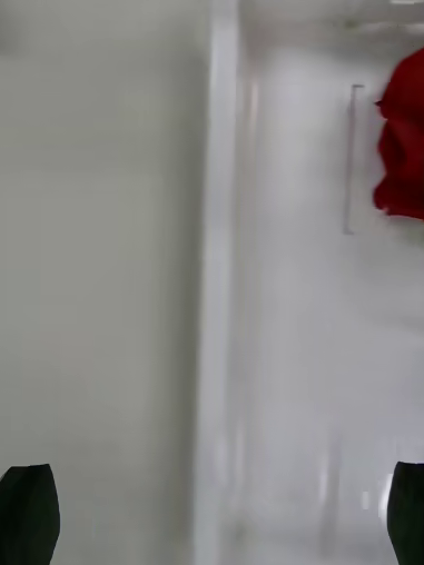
Q1. Compute the depth of point (134, 176) in camera coordinates.
A1. 23.6 centimeters

Q2. Compute the depth of point (158, 301) in camera coordinates.
A2. 24.3 centimeters

Q3. Compute the depth of point (131, 47) in camera coordinates.
A3. 22.7 centimeters

Q4. Compute the depth of point (20, 394) in camera coordinates.
A4. 25.8 centimeters

